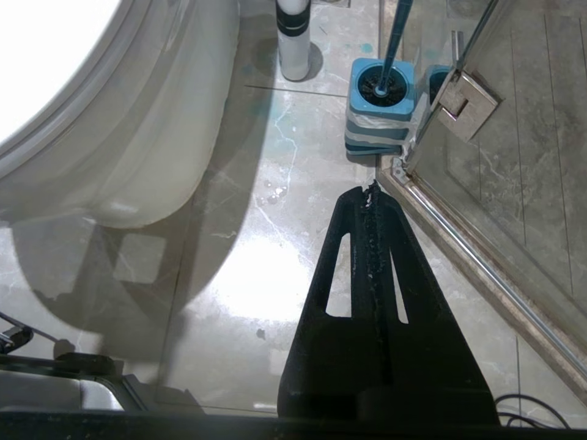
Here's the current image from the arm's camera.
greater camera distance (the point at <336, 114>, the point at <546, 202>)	point at <336, 114>
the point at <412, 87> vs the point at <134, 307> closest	point at <412, 87>
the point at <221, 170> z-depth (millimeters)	753
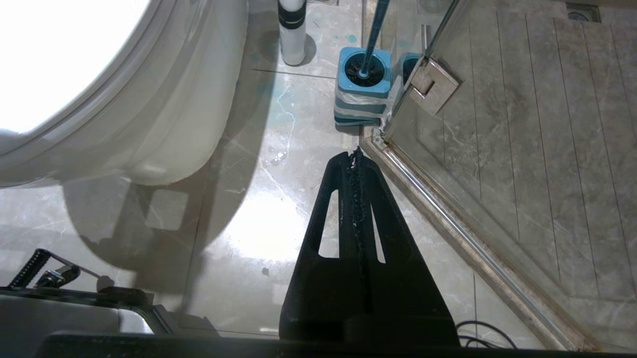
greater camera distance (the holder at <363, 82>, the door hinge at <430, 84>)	holder
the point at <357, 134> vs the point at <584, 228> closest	point at <584, 228>
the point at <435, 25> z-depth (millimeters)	436
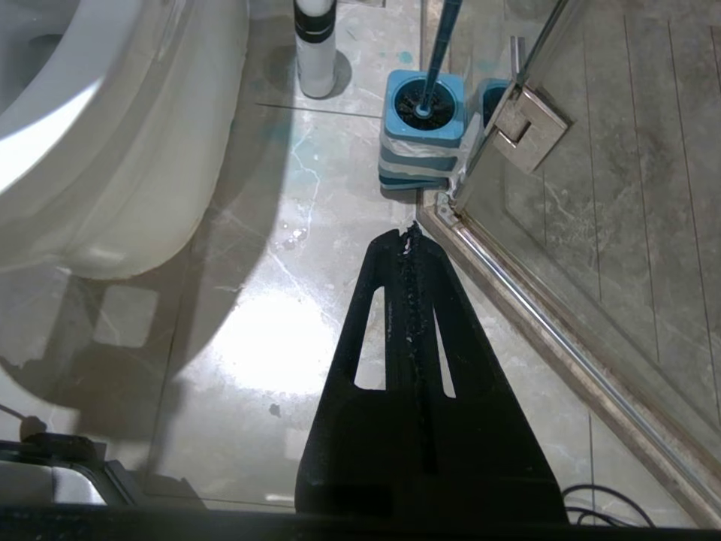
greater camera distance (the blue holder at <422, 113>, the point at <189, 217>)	point at <189, 217>
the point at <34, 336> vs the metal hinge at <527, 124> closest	metal hinge at <527, 124>
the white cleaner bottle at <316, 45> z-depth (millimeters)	694
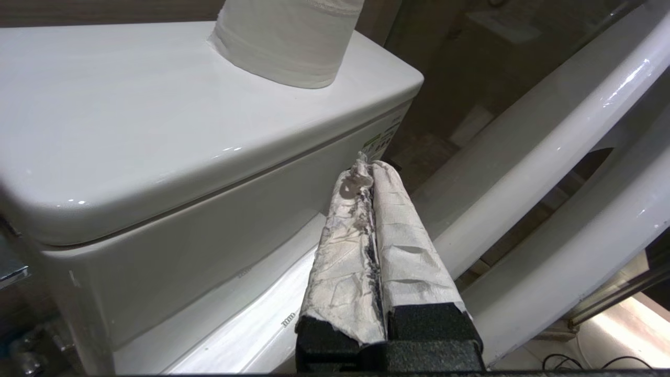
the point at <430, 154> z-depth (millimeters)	823
